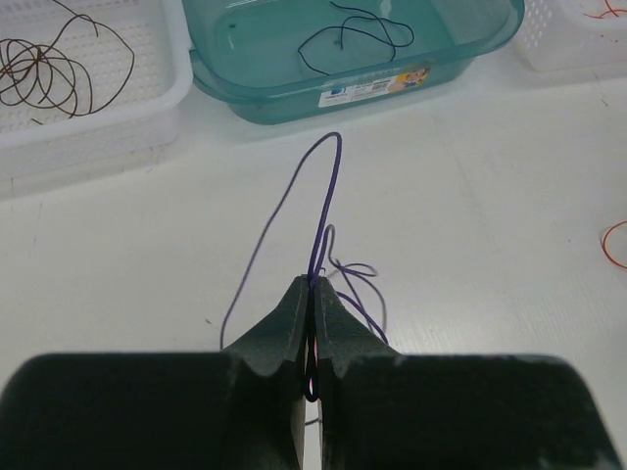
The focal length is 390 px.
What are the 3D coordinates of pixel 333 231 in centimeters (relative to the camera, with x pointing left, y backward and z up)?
(-3.3, -40.1, 1.4)

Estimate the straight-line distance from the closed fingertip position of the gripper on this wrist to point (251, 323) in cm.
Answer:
23.3

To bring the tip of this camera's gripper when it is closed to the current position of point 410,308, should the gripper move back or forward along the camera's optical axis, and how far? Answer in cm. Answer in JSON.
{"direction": "forward", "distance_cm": 22.7}

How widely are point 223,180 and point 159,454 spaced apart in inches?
15.95

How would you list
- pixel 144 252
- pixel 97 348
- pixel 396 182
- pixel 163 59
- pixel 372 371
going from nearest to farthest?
pixel 372 371 → pixel 97 348 → pixel 144 252 → pixel 396 182 → pixel 163 59

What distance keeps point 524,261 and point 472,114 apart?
0.18 m

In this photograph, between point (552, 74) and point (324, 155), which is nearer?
point (324, 155)

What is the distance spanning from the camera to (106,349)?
1.185 ft

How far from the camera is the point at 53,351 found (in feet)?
1.18

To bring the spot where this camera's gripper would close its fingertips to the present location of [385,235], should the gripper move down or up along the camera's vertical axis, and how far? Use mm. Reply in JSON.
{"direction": "up", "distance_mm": 27}

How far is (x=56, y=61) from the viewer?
1.515ft

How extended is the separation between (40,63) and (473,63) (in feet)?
1.74

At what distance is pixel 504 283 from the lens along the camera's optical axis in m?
0.39

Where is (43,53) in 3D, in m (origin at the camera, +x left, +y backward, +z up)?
(0.308, -0.464, 0.231)

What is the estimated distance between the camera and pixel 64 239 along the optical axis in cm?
39.6

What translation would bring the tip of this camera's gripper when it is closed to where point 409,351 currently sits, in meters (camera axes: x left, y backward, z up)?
(-0.104, -0.214, -0.084)

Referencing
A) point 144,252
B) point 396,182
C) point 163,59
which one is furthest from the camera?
point 163,59

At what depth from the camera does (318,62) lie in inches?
18.45

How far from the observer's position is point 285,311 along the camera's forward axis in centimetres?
10.6

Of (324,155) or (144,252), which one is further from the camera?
(324,155)

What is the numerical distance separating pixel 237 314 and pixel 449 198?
0.26 m

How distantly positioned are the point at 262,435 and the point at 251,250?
34.2cm

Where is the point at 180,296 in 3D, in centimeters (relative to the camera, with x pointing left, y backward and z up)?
(11.8, -37.8, -5.0)

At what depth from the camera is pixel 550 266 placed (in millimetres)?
391

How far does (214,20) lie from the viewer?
18.98 inches

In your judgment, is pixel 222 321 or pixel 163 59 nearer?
pixel 222 321

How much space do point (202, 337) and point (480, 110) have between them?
0.41 metres
